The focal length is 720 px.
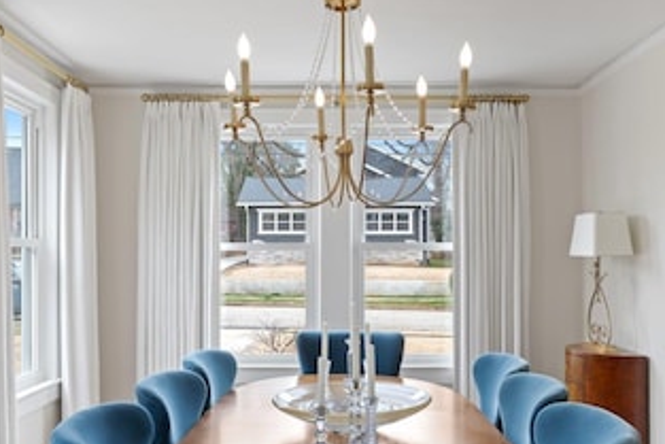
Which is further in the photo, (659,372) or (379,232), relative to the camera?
(379,232)

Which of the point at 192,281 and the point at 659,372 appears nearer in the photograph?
the point at 659,372

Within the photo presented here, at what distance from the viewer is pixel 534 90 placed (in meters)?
4.91

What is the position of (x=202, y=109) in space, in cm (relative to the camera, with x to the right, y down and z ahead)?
(-85, -73, 478)

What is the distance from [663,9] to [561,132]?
1543mm

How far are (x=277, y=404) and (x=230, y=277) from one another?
8.11 ft

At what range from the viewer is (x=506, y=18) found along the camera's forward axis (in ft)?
11.5

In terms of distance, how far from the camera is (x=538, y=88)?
16.1ft

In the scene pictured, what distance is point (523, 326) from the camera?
4.66 meters

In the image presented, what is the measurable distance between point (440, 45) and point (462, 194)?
116 cm

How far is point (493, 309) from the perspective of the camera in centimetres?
469

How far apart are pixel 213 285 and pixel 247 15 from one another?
1.92m

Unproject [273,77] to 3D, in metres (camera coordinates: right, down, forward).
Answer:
(-0.38, -0.91, 4.66)

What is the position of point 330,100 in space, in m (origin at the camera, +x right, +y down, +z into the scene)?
(-0.01, -0.78, 4.76)

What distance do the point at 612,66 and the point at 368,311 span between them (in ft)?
7.00

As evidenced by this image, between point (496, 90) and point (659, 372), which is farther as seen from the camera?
point (496, 90)

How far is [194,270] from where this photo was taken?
467 cm

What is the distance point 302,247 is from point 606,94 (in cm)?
215

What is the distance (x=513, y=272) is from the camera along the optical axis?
4.71 metres

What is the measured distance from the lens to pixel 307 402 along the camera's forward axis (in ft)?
8.60

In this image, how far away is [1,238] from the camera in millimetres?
3220
